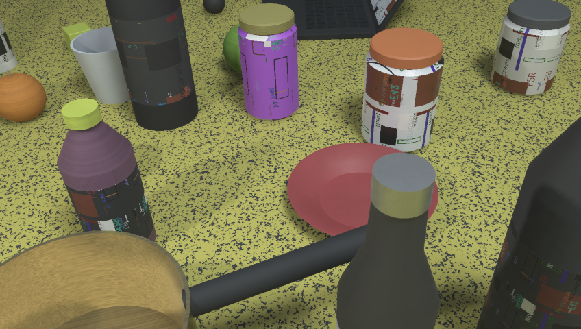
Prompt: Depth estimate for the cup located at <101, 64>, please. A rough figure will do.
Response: 0.71 metres

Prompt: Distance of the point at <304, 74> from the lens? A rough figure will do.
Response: 0.81 metres

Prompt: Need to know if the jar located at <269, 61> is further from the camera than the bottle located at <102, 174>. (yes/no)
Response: yes

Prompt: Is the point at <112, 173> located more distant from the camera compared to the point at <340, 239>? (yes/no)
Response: yes

